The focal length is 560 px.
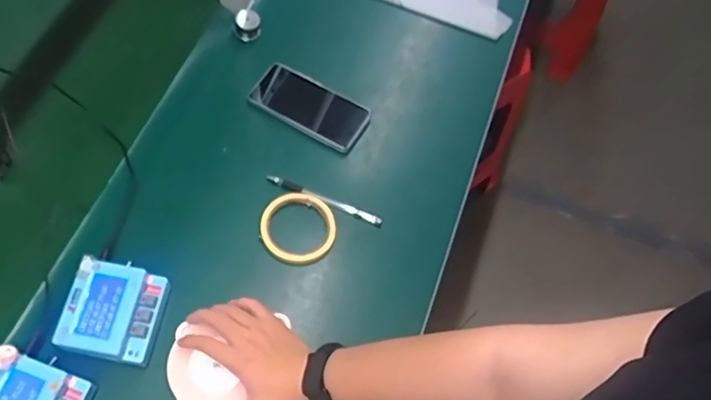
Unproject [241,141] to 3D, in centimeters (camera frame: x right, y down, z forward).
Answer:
(-15.8, -8.1, 76.1)

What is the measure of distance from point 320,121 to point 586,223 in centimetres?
107.7

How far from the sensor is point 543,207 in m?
1.606

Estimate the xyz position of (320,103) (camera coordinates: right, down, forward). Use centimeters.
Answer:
(-5.1, -13.8, 81.0)

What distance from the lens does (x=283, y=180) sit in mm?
732

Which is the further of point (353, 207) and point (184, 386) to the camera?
point (353, 207)

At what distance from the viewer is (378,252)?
721 mm

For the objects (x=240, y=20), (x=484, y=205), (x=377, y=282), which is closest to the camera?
(x=377, y=282)

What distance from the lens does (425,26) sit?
88.8cm

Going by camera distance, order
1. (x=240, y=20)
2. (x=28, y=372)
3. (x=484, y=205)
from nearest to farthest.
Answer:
(x=28, y=372) → (x=240, y=20) → (x=484, y=205)

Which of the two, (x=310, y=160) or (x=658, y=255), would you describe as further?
(x=658, y=255)

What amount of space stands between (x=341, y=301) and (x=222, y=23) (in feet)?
1.496

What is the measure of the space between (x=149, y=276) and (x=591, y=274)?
134.4 centimetres

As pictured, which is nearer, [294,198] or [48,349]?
[48,349]

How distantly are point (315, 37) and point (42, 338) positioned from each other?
0.549 meters

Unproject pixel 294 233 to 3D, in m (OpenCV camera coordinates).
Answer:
(-0.079, 0.043, 0.706)

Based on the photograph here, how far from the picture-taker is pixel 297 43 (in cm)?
83.9

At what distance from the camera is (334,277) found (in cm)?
68.6

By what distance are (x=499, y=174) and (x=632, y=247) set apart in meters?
0.445

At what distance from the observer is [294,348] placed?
0.574 meters

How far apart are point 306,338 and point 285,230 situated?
14.0 cm

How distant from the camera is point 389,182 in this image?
76.0cm

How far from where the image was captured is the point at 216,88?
0.793m
